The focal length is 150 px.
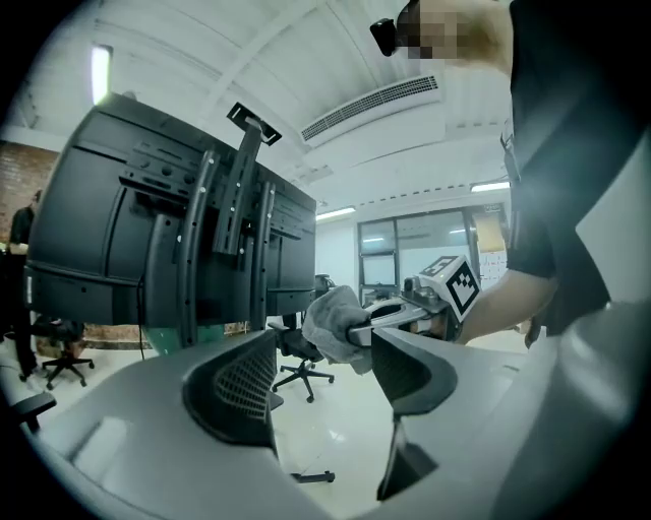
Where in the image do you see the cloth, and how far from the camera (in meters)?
(331,320), 0.179 meters

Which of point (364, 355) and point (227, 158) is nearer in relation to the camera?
point (364, 355)

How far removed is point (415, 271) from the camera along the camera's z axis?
3279 mm

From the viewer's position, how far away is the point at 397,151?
160.4 centimetres

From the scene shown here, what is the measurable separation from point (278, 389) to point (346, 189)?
3473 millimetres

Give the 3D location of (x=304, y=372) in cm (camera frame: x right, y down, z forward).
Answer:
(-21.3, 121.1, 137.4)

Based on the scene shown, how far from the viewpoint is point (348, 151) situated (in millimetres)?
1614

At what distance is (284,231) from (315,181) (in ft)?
7.38

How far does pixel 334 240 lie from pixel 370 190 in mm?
1795

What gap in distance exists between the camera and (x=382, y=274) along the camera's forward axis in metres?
3.67

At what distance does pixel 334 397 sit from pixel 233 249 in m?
1.62

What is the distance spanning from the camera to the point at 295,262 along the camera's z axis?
2.566 feet

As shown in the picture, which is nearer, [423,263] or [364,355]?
[364,355]

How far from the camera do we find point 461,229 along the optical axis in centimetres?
283.9

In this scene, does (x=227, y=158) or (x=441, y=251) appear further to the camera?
(x=441, y=251)

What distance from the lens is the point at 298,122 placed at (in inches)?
57.44

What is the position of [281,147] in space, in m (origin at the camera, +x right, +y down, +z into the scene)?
(-0.615, -1.535, 1.851)

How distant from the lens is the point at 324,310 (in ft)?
0.62
